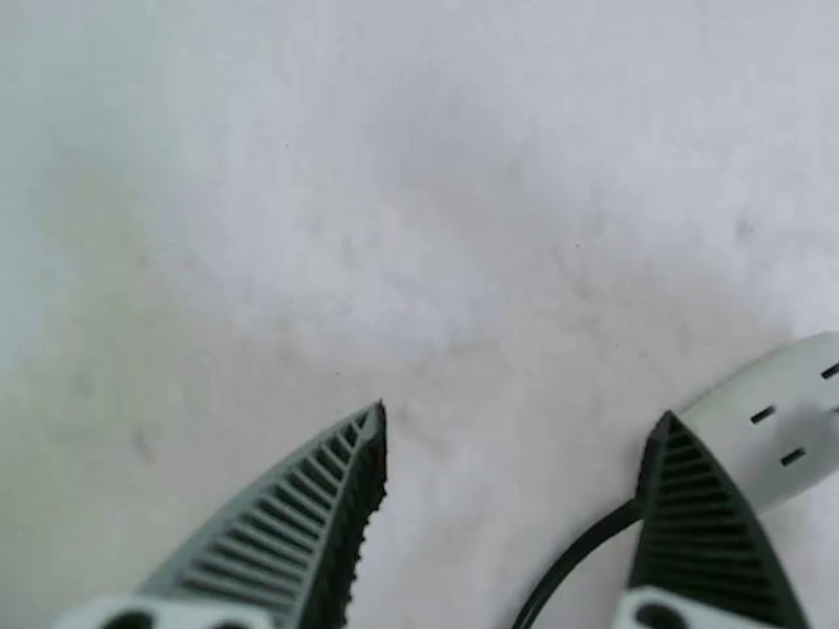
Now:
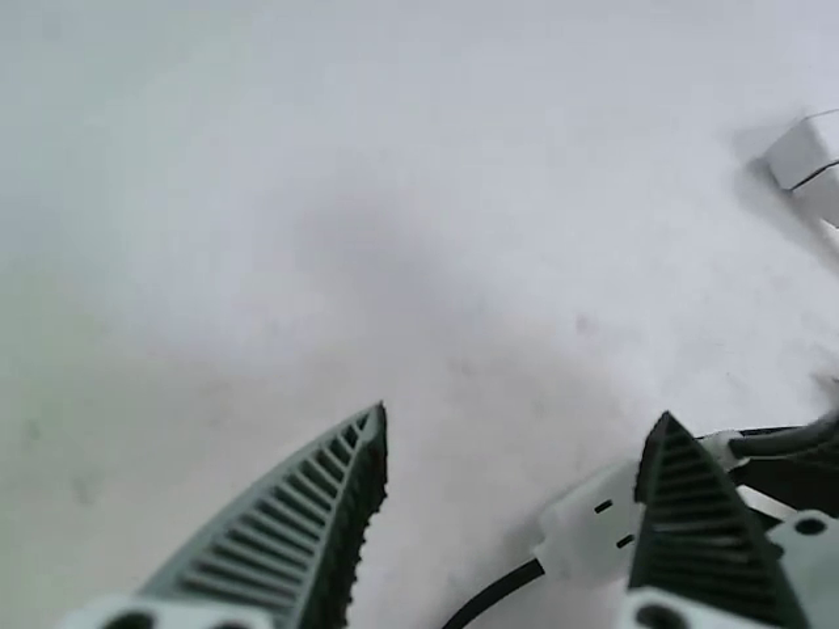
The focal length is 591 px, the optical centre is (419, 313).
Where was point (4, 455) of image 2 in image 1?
[45, 404]
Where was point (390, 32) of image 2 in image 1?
out of view
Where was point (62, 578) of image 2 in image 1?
[122, 543]
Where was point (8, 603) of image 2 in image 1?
[65, 571]
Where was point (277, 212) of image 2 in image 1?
[336, 94]
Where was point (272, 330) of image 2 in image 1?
[340, 246]
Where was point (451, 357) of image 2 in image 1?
[568, 272]
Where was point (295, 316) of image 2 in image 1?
[368, 227]
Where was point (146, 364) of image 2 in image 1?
[195, 293]
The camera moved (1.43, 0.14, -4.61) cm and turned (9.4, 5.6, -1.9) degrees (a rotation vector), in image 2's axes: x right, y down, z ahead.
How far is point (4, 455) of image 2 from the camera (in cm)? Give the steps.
In image 1: (45, 404)
Lens distortion: small
With the camera's turn undone = (45, 404) rotated by (-9.4, -5.6, 1.9) degrees = (-64, 502)
Disparity in x = -64 - 4 = -68 px
Pixels from centre = -64 - 419 = -483 px
Depth = (focal length * move right - pixels from centre * move ahead) / disparity = (591 * 1.43 - (-483) * (-4.61)) / (-68) = (845.13 - 2226.63) / (-68) = -1381.5 / (-68) = 20.3 cm
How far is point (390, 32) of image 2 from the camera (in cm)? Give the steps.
In image 1: out of view, so can't triangulate
Depth by eye ~ 27.5 cm
